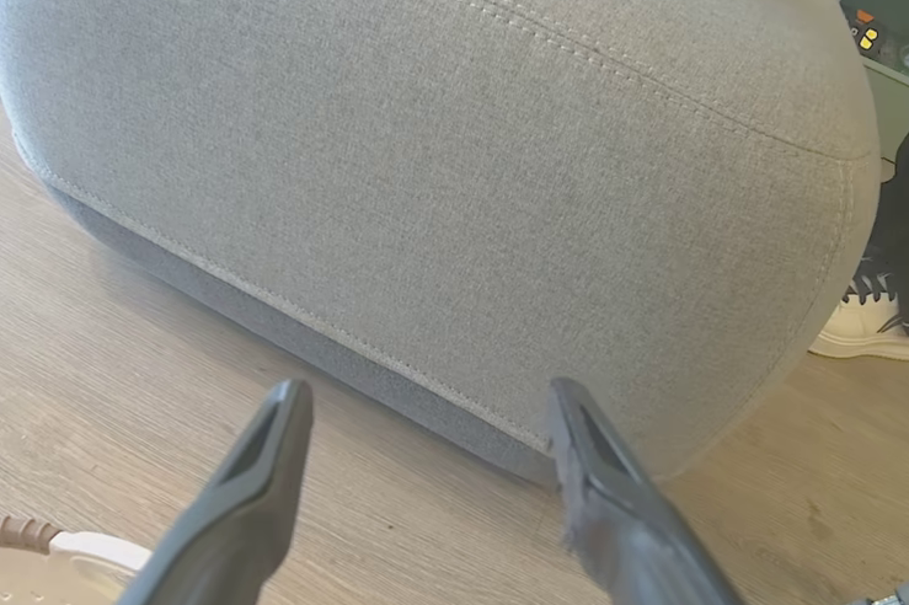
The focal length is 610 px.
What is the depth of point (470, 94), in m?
0.290
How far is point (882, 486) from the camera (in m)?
0.655
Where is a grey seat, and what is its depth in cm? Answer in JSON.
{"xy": [469, 132], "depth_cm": 29.7}
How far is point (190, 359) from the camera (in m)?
0.500
